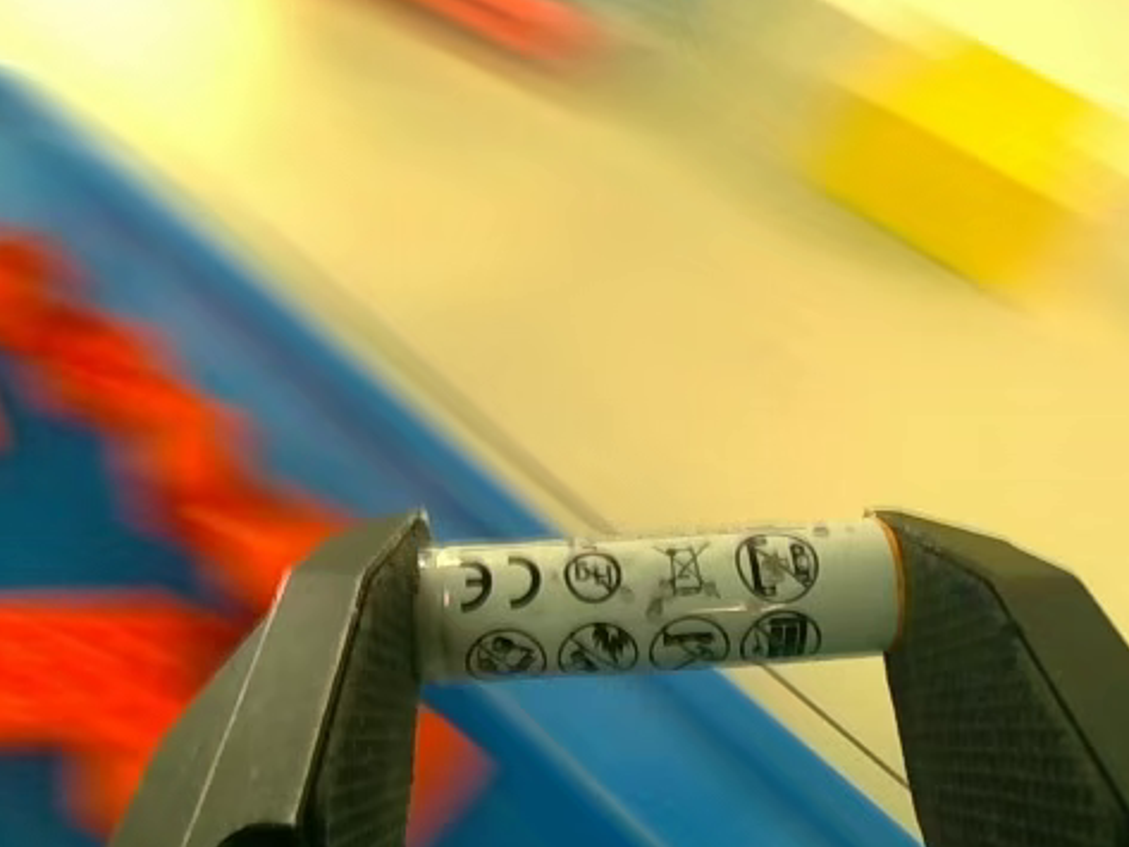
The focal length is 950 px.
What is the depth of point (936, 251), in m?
0.401
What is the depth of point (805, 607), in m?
0.090
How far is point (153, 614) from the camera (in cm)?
20.9
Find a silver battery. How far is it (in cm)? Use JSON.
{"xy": [550, 609], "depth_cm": 9.0}
